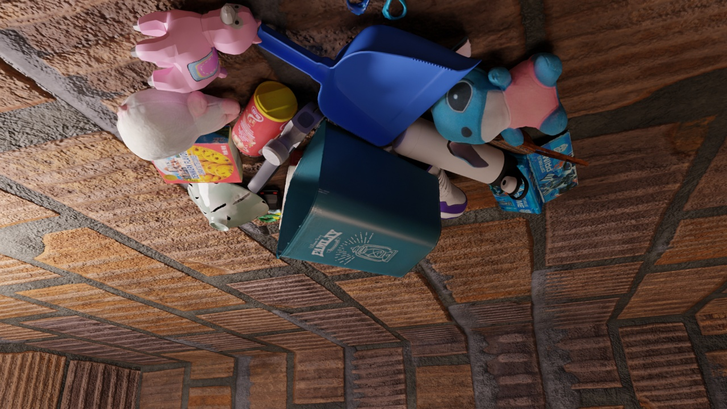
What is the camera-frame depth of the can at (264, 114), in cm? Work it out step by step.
Edges: (287, 86), (238, 149)
Real span parallel to the image plane ~ 12.4 cm
Span in the image = sqrt((287 - 238)**2 + (149 - 86)**2) = 80 px
Focal length ~ 520 px
Distance from the camera = focal length * real span / span in the image = 520 * 12.4 / 80 = 80.6 cm
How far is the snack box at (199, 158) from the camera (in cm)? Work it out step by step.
Edges: (152, 162), (241, 162)
Real span parallel to the image plane ~ 15.9 cm
Span in the image = 241 - 152 = 89 px
Distance from the camera = focal length * real span / span in the image = 520 * 15.9 / 89 = 92.9 cm
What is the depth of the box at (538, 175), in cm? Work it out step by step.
Edges: (490, 189), (573, 152)
Real span parallel to the image plane ~ 18.1 cm
Span in the image = sqrt((573 - 490)**2 + (189 - 152)**2) = 91 px
Distance from the camera = focal length * real span / span in the image = 520 * 18.1 / 91 = 103.4 cm
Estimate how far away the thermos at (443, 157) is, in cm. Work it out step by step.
Edges: (397, 138), (528, 186)
Real span parallel to the image plane ~ 23.6 cm
Span in the image = sqrt((528 - 397)**2 + (186 - 138)**2) = 140 px
Distance from the camera = focal length * real span / span in the image = 520 * 23.6 / 140 = 87.7 cm
